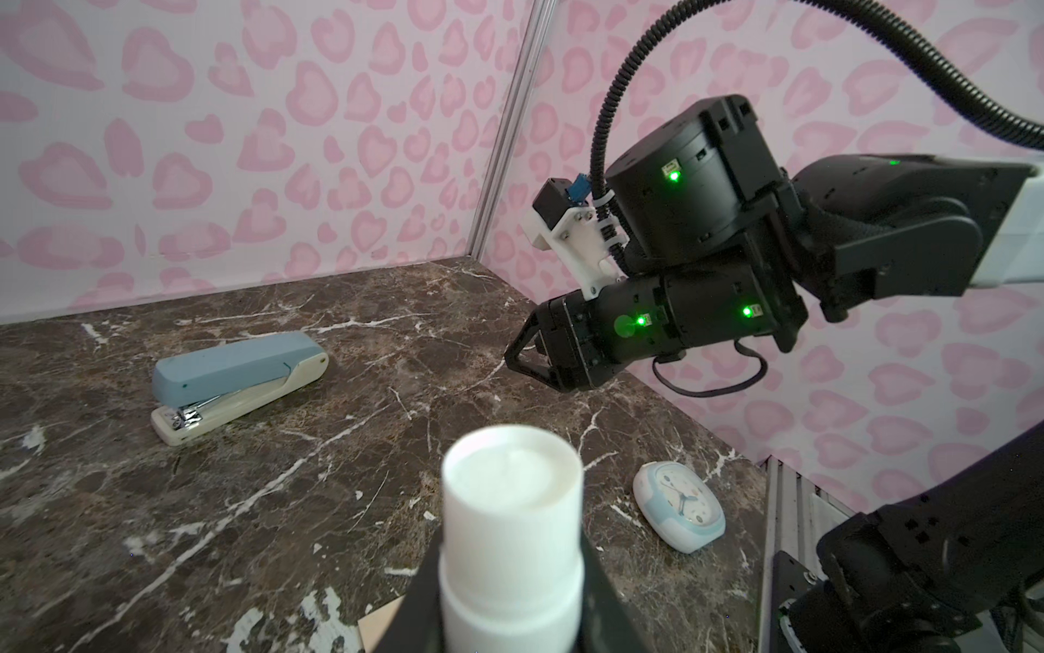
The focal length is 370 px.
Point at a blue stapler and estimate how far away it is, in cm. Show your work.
Pixel: (212, 384)
Edge pixels: (218, 346), (250, 411)
Apparent size = sqrt((250 - 218)^2 + (411 - 346)^2) = 72 px
True size ≈ 6.8 cm
Depth = focal length * true size / apparent size = 370 * 6.8 / 72 = 34.9 cm
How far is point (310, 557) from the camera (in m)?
0.292
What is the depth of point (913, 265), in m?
0.164
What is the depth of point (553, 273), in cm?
82.4
